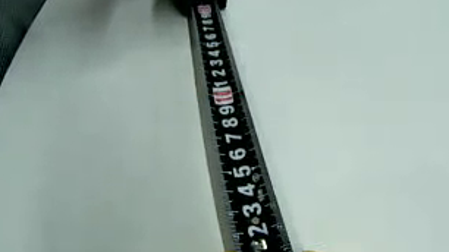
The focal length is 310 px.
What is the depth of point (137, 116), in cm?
17.6
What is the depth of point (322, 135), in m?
0.167
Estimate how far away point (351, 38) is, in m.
0.229
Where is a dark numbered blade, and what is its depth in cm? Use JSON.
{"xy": [253, 223], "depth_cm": 12.1}
